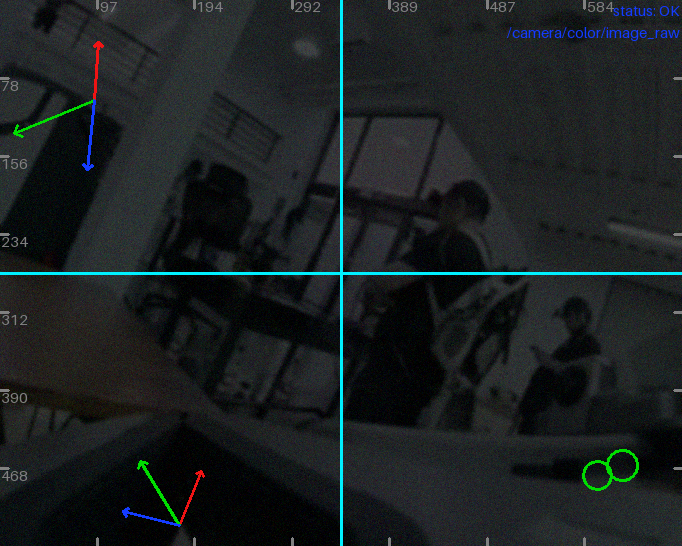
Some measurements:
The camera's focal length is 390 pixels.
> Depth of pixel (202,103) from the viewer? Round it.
1.4 m
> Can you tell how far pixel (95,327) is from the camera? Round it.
0.6 m
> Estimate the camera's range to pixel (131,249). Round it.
1.3 m
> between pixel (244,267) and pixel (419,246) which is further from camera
pixel (244,267)
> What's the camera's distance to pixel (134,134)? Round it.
1.3 m
